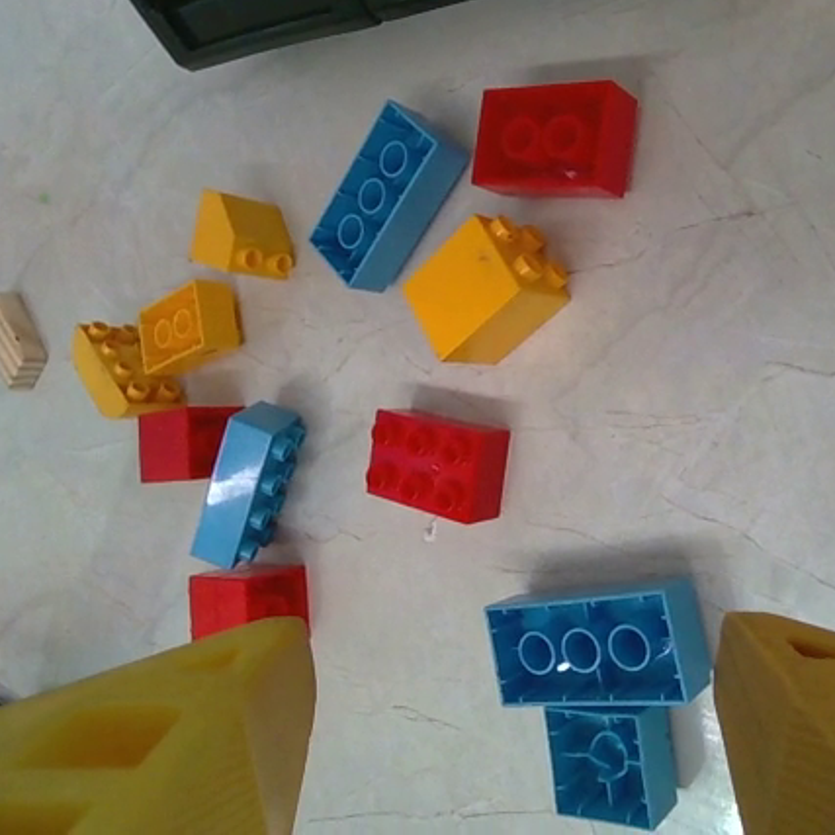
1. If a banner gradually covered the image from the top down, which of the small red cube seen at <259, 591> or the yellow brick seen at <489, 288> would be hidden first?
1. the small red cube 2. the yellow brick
2
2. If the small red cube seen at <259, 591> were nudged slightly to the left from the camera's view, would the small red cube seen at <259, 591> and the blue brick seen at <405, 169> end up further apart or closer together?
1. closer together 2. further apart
2
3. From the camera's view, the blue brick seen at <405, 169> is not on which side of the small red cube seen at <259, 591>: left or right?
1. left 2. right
1
